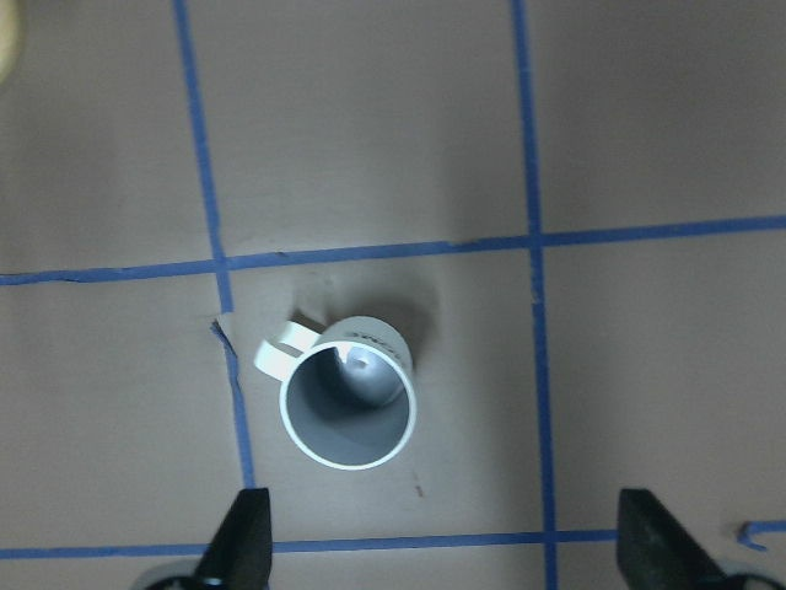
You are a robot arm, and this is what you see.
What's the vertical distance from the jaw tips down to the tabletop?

27.5cm

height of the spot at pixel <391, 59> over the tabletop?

0.0cm

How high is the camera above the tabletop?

42.4cm

